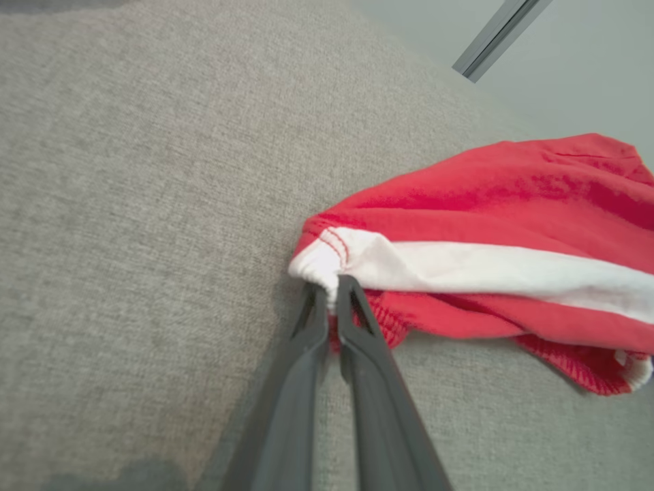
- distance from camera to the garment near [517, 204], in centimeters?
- The depth is 16.8 cm.
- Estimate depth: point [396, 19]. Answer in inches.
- Looks like 23.3 in.
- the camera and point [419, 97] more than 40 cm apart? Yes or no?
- no
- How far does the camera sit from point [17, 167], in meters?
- Point [17, 167] sits about 0.098 m away.
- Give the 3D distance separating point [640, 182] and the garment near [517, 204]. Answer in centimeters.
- roughly 13.7 cm
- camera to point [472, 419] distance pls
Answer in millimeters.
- Close to 129 mm.
